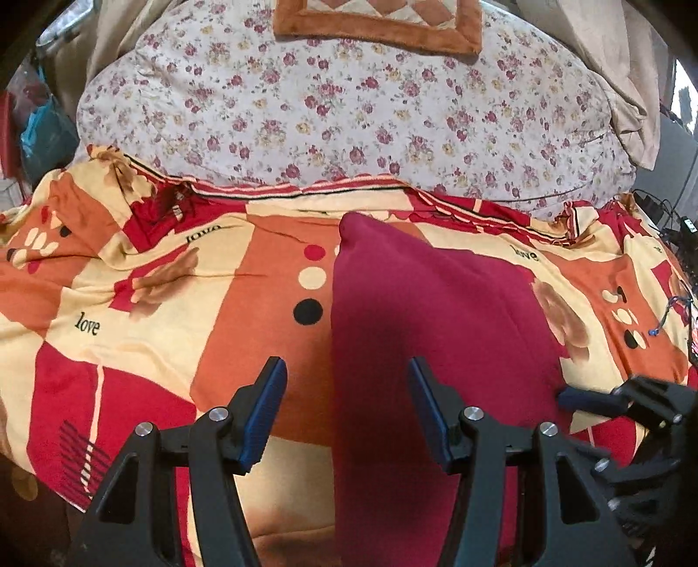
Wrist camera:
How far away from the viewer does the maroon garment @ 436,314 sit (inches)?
6.7 inches.

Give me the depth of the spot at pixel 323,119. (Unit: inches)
15.1 inches.

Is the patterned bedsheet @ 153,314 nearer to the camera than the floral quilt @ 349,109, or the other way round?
The patterned bedsheet.

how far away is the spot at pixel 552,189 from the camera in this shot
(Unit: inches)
17.1 inches.

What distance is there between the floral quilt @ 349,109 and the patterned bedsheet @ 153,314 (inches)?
16.5 inches.

